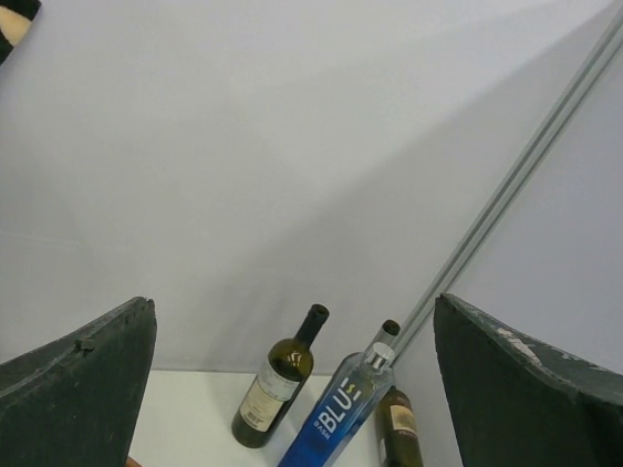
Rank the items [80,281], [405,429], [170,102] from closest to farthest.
1. [170,102]
2. [80,281]
3. [405,429]

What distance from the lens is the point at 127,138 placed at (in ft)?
2.066

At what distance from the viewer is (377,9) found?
25.69 inches

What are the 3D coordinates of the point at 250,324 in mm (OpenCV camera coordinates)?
(-116, 173, 900)

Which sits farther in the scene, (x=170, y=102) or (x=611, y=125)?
(x=611, y=125)

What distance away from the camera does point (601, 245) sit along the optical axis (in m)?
0.764

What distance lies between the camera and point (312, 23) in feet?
2.077

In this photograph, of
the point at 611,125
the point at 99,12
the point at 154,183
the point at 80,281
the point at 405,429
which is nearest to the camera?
the point at 99,12

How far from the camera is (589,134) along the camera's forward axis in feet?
2.671

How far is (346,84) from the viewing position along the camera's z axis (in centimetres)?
69.9

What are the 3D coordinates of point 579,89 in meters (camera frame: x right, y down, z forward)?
(0.455, -0.245, 0.826)

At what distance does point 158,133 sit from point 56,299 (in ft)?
1.025

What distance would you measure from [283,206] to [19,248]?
0.390 metres

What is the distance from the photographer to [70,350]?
9.7 cm

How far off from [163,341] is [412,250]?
0.498m

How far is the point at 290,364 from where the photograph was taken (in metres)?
0.729

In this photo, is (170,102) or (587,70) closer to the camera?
(170,102)

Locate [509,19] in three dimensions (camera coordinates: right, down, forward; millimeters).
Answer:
(298, -322, 732)

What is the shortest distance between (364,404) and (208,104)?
1.517 feet

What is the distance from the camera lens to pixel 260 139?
27.52 inches

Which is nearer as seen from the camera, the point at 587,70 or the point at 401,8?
the point at 401,8

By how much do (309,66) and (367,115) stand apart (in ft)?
0.416

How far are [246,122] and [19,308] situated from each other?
44.4cm
